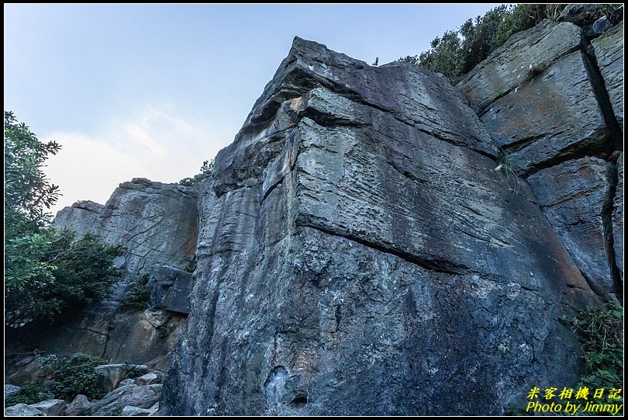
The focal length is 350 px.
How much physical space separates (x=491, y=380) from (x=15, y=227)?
8228mm

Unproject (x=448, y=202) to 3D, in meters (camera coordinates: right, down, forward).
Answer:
(1.87, -0.11, 4.85)

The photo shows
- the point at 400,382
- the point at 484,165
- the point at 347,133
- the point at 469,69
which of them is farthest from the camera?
the point at 469,69

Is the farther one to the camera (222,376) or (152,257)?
(152,257)

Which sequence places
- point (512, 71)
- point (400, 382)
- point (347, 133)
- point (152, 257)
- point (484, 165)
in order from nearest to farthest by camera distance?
1. point (400, 382)
2. point (347, 133)
3. point (484, 165)
4. point (512, 71)
5. point (152, 257)

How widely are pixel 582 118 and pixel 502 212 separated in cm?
220

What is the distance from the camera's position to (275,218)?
14.7 ft

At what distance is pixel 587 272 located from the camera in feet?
16.1

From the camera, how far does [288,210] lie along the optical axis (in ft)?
13.6

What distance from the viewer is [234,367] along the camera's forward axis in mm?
3553

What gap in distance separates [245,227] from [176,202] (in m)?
13.2

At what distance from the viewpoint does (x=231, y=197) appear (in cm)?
582

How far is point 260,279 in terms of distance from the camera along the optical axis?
161 inches

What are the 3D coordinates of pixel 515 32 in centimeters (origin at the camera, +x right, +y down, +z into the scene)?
(472, -415, 814)

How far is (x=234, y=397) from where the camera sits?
10.9 feet

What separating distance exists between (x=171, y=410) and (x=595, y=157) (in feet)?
23.6

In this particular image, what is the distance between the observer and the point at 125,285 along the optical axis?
1316 cm

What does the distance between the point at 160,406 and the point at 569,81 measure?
325 inches

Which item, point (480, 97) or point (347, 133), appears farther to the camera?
point (480, 97)

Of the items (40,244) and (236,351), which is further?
(40,244)

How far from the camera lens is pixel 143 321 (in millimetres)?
11555

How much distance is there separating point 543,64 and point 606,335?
4964mm

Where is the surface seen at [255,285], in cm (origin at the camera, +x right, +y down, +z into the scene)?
(-69, 89, 413)
